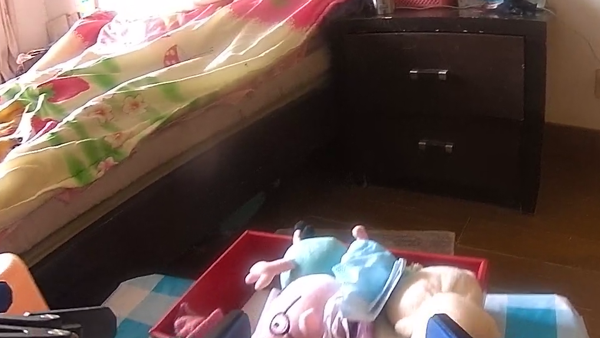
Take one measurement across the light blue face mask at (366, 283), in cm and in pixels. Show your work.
Physical span ≈ 5.2 cm
Endpoints: (335, 265), (388, 296)
Apparent span = √((388 − 335)² + (296 − 265)²) = 61 px
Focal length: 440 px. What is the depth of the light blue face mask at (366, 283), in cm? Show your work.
Depth = focal length × physical span ÷ apparent span = 440 × 5.2 ÷ 61 = 37.5 cm
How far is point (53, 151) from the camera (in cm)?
53.4
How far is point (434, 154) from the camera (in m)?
1.10
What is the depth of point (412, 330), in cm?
32.2
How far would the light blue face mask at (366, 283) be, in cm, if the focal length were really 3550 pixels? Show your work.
Depth = focal length × physical span ÷ apparent span = 3550 × 5.2 ÷ 61 = 302.6 cm
